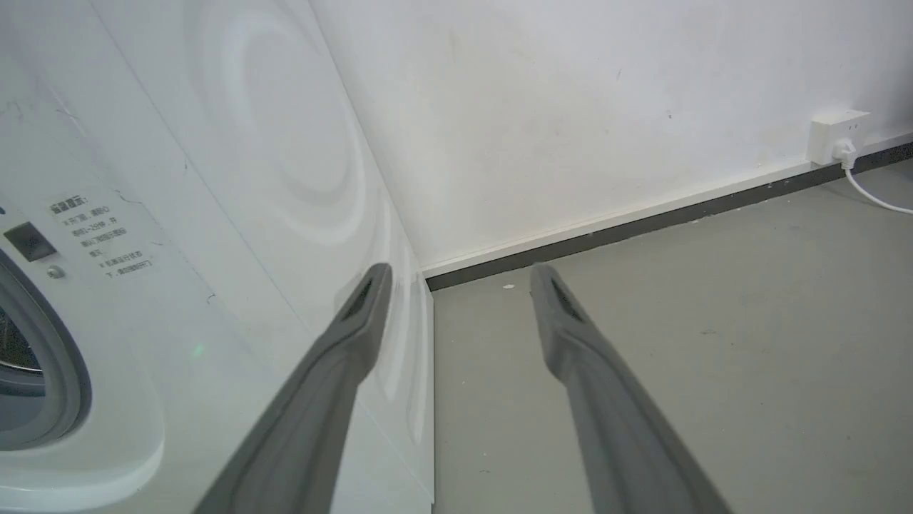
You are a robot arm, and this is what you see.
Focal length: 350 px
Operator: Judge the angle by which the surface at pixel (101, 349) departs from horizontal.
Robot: 87°
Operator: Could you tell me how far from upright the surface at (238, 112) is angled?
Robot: 1°
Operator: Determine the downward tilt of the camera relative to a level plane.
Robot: 32°
